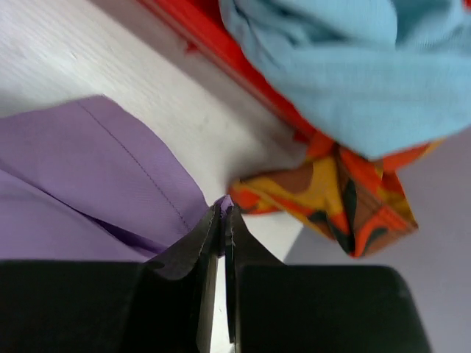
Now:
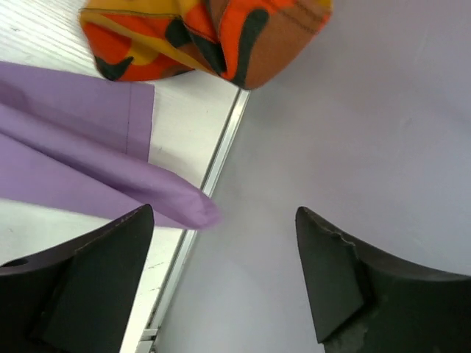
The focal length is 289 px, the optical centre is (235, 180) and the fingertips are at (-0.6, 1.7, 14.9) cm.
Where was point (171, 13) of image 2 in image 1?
[319, 208]
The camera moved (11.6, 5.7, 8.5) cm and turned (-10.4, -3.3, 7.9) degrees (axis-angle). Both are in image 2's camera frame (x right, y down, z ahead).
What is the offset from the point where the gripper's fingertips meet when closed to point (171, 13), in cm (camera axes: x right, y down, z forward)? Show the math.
Same point in image 1: (319, 208)
Lens distortion: small
With the camera's turn undone = (319, 208) rotated by (10.4, 3.3, -7.9) degrees = (337, 142)
Parallax in x = 337 - 171 = 166 px
Pixels from centre = 337 - 235 = 102 px
Depth = (focal length * move right - pixels from centre * move ahead) / parallax = (289 * 11.6 - 102 * 8.5) / 166 = (3352.4 - 867) / 166 = 2485.4 / 166 = 15.0 cm
Right of the camera = (x - centre x) * depth / focal length = (171 - 235) * 15.0 / 289 = -3.3 cm
Down from the camera = (y - centre y) * depth / focal length = (13 - 180) * 15.0 / 289 = -8.7 cm
Offset = (right, down, depth) - fingertips = (-3.3, -8.7, 15.0) - (-0.6, 1.7, 14.9) = (-2.7, -10.4, 0.1) cm
Between the fingers? no
